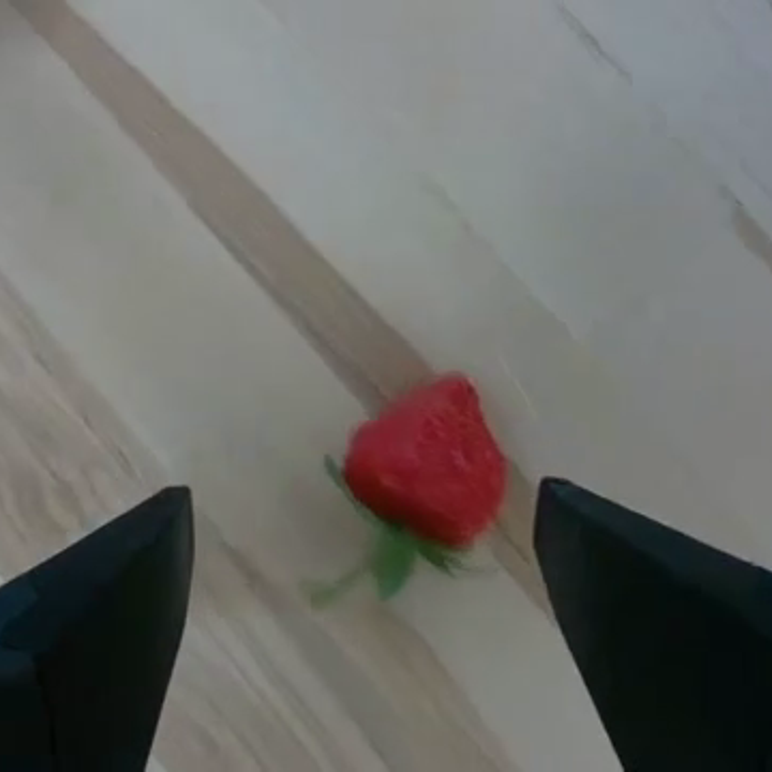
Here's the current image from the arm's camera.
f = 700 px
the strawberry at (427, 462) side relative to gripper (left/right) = Right
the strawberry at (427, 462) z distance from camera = 12.8 cm
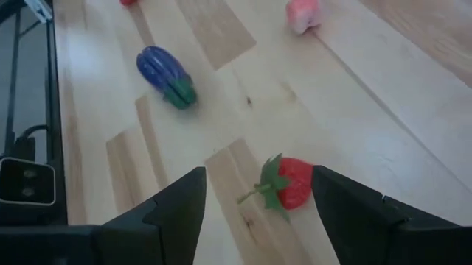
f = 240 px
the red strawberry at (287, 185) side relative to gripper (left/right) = Right
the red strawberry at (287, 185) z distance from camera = 14.2 cm
